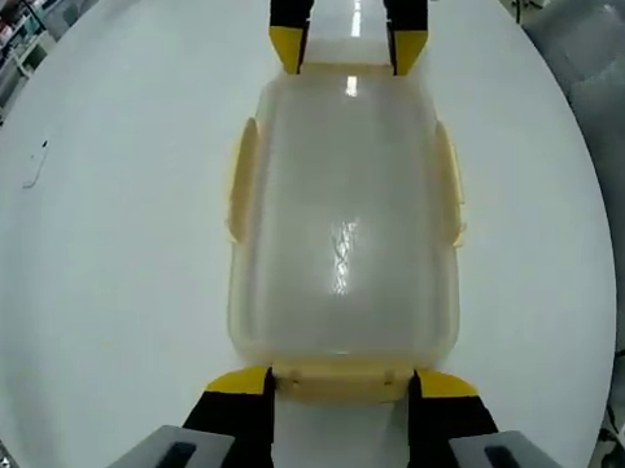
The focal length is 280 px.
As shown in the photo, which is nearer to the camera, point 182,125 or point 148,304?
point 148,304

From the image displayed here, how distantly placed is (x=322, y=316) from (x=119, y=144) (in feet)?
0.69

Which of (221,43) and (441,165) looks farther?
(221,43)

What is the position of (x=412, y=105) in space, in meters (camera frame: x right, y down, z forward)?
(0.064, -0.085, 0.157)

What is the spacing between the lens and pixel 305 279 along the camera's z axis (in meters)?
0.13

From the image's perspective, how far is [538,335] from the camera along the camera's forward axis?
0.11 m

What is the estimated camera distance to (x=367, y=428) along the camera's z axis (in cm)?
11.0

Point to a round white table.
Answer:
[101,246]

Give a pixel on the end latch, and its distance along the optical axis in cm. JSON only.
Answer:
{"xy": [342, 379], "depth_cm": 10.5}

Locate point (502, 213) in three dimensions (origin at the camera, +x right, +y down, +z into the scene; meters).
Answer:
(0.112, -0.013, 0.134)

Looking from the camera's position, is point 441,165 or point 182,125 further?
point 182,125

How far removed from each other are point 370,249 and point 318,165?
0.06 metres

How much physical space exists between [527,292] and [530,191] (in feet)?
0.22

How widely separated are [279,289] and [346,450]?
92 mm

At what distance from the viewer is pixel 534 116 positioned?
0.15 metres

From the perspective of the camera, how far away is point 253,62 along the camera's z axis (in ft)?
0.61

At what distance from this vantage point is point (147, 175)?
16.5 centimetres

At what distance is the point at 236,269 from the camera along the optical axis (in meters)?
0.14

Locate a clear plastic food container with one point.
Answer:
(345, 221)

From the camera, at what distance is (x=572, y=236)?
0.406 ft
